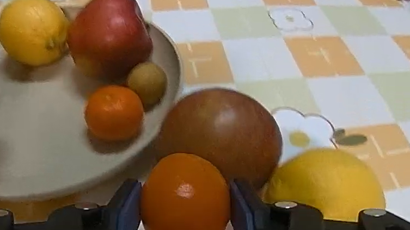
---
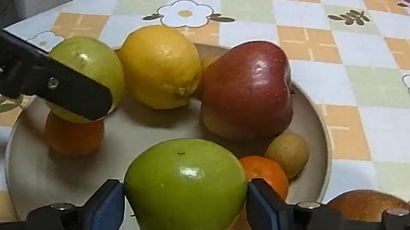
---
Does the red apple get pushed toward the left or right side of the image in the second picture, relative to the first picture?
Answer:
right
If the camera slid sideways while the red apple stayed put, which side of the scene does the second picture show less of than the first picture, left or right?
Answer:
right
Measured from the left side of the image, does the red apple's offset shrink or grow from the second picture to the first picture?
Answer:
shrink
